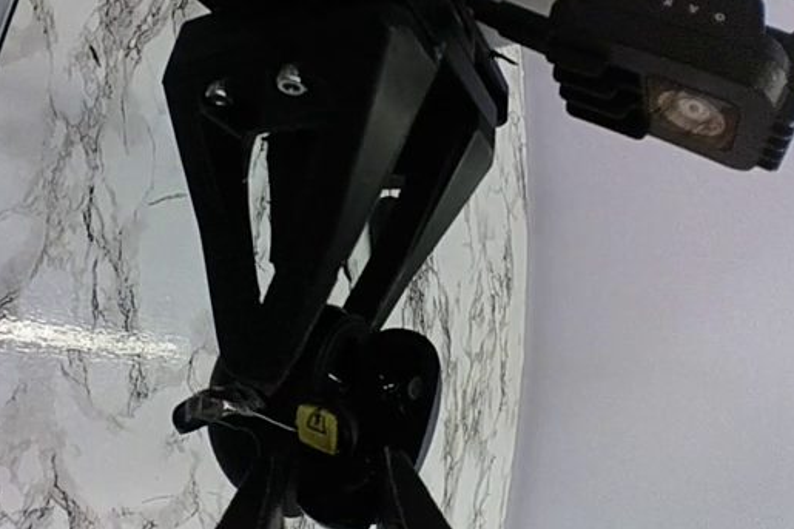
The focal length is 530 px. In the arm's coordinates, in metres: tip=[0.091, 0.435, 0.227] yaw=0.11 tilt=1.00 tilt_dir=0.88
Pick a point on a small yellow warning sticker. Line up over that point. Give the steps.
Small yellow warning sticker: pixel (316, 423)
Where the gripper would land: (332, 475)
Gap right in the picture ≈ -0.001 m
Gap up in the picture ≈ 0.010 m
Picture right, in the arm's axes = (cos(yaw), sin(yaw)) = (cos(0.11), sin(0.11)) = (0.994, 0.110)
Picture up, in the arm's axes = (-sin(yaw), cos(yaw)) = (-0.110, 0.994)
Move = gap right * picture right + gap up * picture up = -0.001 * (0.994, 0.110) + 0.010 * (-0.110, 0.994) = (-0.002, 0.010) m
Target = tip + move = (0.091, 0.435) + (-0.002, 0.010) = (0.089, 0.445) m
Distance to move = sqrt((-0.002)^2 + 0.010^2) = 0.010 m
Already lined up (within 0.02 m)? 0.010 < 0.02, so yes
